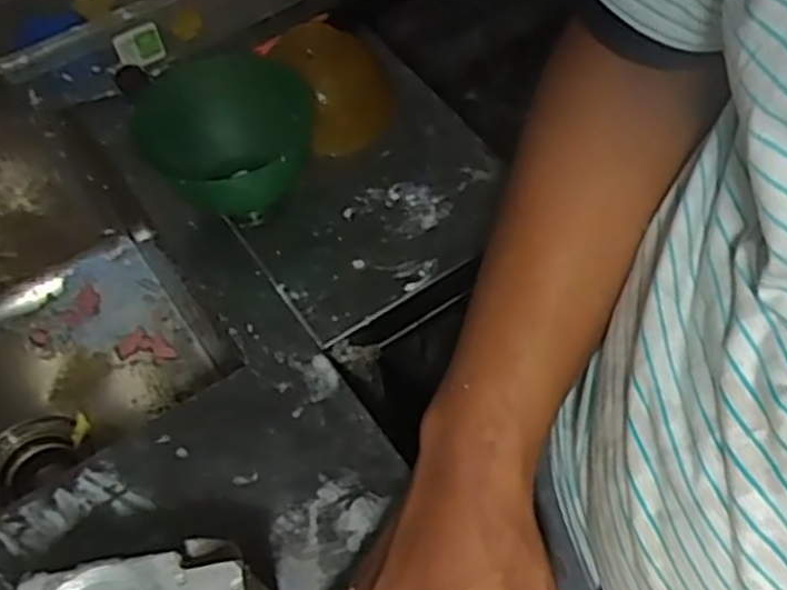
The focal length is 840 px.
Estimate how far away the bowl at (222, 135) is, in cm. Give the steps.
Endpoints: (129, 126), (314, 126)
True size ≈ 13.4 cm
Size in pixels = 314 - 129 = 185 px
Depth = focal length · true size / size in pixels = 840 · 13.4 / 185 = 60.8 cm
